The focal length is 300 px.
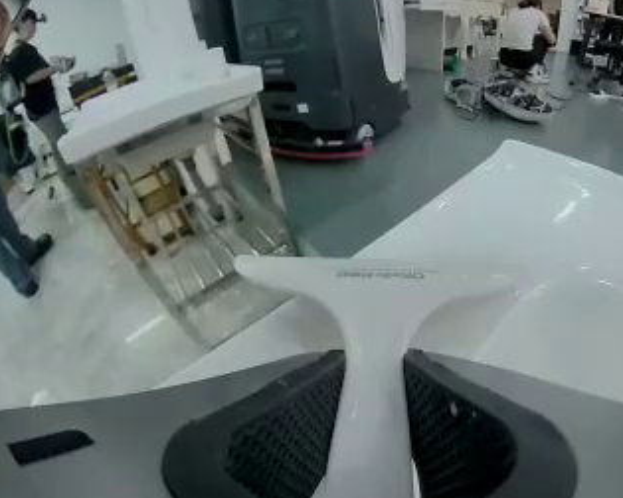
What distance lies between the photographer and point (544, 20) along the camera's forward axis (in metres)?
1.496

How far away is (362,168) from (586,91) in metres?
2.236

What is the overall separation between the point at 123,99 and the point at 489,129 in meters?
1.576

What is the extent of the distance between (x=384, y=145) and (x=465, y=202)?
4.040ft

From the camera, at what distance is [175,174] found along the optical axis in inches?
67.47

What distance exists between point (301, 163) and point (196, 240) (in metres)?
0.650

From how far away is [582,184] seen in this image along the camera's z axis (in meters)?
0.152

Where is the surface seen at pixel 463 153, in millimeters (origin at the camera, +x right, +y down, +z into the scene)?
(653, -412, 1134)

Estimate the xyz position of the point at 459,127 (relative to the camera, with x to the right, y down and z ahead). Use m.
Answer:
(0.750, -0.622, 1.321)

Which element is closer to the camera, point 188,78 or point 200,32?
point 188,78

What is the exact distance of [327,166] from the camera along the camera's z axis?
1224 millimetres

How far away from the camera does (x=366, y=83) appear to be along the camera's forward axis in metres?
1.092

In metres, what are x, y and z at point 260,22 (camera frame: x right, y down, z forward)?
(-0.238, -0.871, 0.988)

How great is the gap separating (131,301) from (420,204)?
1.321 meters

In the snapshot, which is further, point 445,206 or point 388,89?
point 388,89

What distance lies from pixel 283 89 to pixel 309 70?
156 mm

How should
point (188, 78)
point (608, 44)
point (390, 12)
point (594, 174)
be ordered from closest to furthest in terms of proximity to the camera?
1. point (594, 174)
2. point (188, 78)
3. point (390, 12)
4. point (608, 44)

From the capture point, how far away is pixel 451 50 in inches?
107.62

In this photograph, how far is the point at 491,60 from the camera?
2.540 m

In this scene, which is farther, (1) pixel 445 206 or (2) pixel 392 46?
(2) pixel 392 46

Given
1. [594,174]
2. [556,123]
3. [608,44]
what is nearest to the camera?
[594,174]

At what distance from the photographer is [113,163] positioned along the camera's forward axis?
1.980 feet

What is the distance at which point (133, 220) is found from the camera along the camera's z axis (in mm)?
1477
